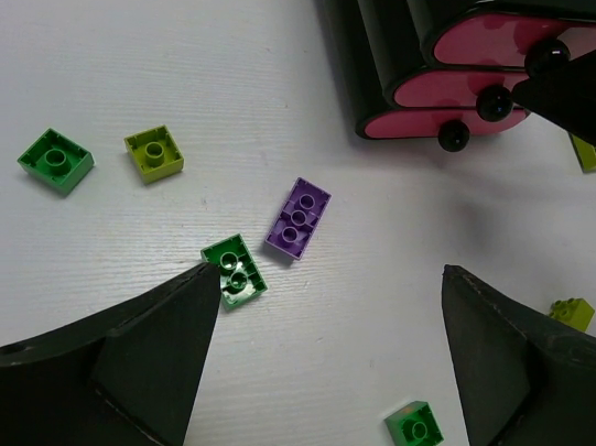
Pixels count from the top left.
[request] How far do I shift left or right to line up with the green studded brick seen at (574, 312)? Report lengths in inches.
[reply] right by 9 in
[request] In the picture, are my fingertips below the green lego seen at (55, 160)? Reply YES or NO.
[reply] YES
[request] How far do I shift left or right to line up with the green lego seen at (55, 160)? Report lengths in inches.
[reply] left by 8 in
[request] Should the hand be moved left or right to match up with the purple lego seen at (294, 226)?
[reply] left
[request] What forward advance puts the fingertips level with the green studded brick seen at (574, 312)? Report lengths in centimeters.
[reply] 12 cm
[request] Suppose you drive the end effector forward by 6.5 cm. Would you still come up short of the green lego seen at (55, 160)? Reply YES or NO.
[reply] YES
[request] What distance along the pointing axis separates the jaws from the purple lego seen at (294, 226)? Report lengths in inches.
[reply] 5 in
